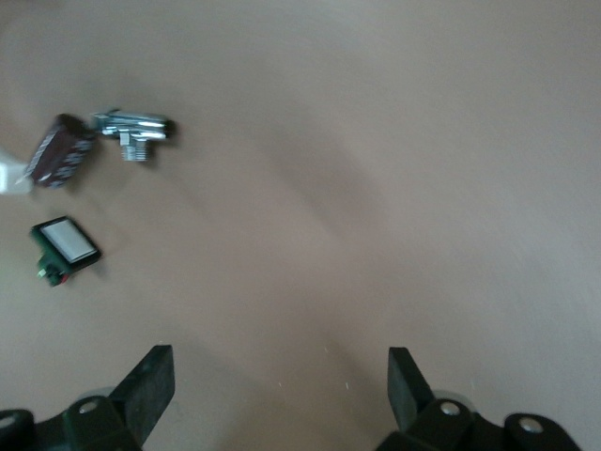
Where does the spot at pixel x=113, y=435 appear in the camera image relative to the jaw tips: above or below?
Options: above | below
below
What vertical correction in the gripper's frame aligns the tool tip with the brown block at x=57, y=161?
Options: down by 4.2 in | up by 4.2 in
up by 4.2 in
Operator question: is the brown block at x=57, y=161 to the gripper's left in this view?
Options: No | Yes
Yes
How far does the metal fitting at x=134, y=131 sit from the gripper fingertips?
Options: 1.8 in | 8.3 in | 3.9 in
8.3 in
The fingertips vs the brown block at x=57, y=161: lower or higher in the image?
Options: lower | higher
lower
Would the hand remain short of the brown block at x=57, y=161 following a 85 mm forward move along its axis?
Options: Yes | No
Yes
